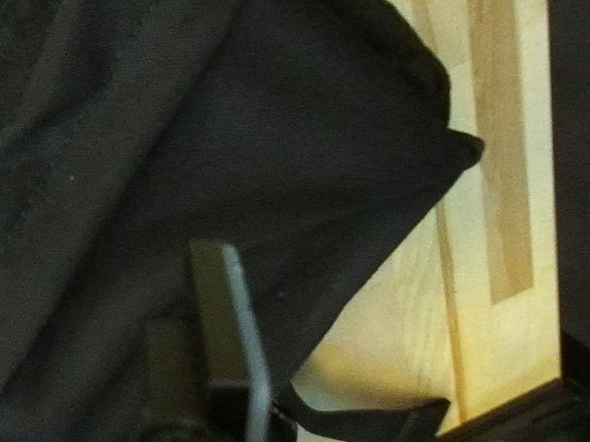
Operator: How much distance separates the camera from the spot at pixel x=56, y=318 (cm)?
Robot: 29 centimetres.
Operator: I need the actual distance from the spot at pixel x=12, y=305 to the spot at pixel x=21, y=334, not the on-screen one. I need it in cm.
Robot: 1 centimetre.
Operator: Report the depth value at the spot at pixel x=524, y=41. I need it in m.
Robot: 0.48 metres.
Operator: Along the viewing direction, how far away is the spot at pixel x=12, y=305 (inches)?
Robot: 11 inches.
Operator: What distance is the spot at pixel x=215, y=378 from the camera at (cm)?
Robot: 12 centimetres.
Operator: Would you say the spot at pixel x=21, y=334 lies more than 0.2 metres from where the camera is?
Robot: Yes.
